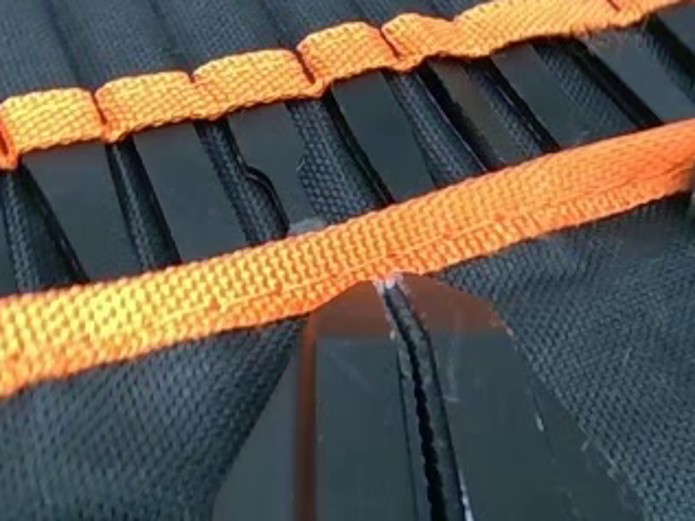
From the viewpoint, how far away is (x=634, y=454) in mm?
101

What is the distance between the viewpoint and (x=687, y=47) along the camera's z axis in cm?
14.0

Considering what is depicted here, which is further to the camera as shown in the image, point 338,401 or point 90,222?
point 90,222

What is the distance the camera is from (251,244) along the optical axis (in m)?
0.108

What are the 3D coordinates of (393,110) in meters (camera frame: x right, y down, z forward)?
(0.007, -0.022, 0.124)

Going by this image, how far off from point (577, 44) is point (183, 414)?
3.59 inches

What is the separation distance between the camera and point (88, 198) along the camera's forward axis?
4.12 inches

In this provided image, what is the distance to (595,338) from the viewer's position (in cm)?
10.8

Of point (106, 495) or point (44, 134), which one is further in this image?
point (44, 134)

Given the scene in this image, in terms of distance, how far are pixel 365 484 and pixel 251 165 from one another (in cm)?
5.9

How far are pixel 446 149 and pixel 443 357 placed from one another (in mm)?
53

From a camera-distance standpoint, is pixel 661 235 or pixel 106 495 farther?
pixel 661 235

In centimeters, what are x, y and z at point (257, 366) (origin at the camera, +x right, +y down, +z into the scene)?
(-1.0, 1.2, 9.5)

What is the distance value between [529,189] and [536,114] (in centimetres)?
1.7

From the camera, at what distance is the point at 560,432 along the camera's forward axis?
0.231 feet

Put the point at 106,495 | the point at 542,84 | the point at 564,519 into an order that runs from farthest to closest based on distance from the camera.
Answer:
the point at 542,84 → the point at 106,495 → the point at 564,519

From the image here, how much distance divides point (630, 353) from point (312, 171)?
0.047 metres

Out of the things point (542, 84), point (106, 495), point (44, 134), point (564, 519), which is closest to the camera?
point (564, 519)

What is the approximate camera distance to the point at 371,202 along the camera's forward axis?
0.379 feet

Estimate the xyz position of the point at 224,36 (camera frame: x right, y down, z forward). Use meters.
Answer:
(-0.018, -0.033, 0.126)

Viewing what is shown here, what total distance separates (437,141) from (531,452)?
0.064m

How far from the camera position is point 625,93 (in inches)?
5.33

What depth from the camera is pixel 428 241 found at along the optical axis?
0.110m
